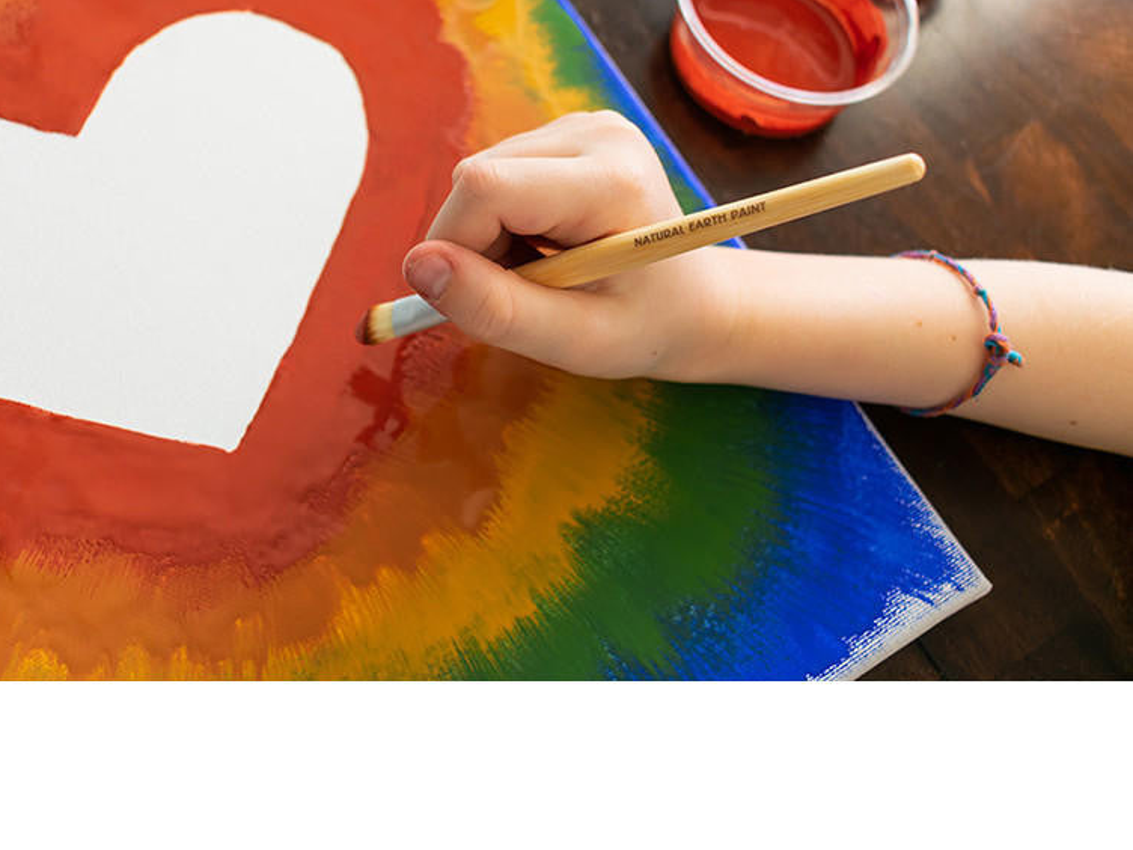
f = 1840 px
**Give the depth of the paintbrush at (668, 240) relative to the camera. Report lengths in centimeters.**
Its depth is about 47.2 cm.

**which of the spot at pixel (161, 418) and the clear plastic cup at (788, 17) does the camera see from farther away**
It would be the clear plastic cup at (788, 17).

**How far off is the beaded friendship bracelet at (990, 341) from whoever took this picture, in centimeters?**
The depth is 53.8 cm.

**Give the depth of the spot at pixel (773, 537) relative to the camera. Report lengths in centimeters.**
Depth: 53.0 cm.

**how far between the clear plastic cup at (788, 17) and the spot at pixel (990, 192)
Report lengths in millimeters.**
It's about 86 mm.

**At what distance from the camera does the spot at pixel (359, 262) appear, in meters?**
Estimated at 0.547 m.

